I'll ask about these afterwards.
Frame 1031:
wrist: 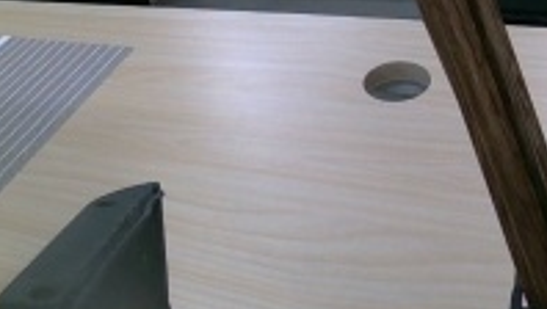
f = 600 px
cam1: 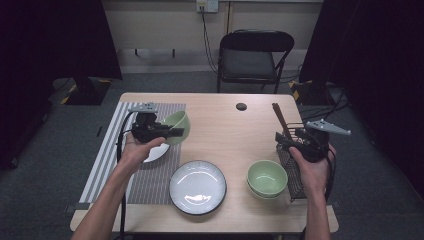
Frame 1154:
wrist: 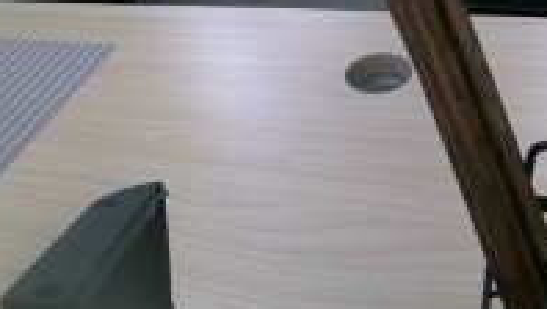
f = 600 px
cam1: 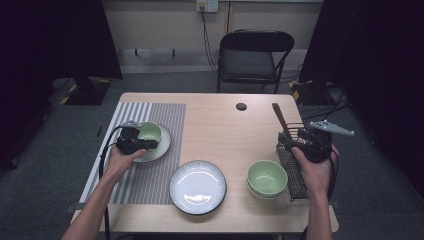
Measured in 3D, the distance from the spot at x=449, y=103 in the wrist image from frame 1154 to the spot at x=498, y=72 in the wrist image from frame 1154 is 301mm.
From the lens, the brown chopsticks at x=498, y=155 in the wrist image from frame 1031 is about 147mm away.
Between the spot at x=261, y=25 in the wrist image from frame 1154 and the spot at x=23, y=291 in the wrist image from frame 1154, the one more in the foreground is the spot at x=23, y=291 in the wrist image from frame 1154.
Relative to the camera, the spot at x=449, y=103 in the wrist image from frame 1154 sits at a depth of 147mm.
